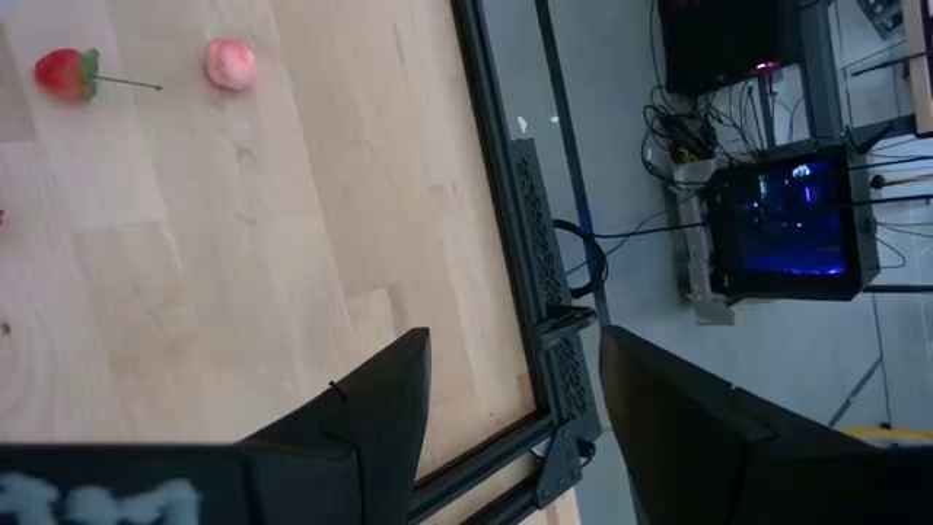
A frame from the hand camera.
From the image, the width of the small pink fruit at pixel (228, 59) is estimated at 2.9 centimetres.
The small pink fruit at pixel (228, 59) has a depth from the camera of 28.4 centimetres.
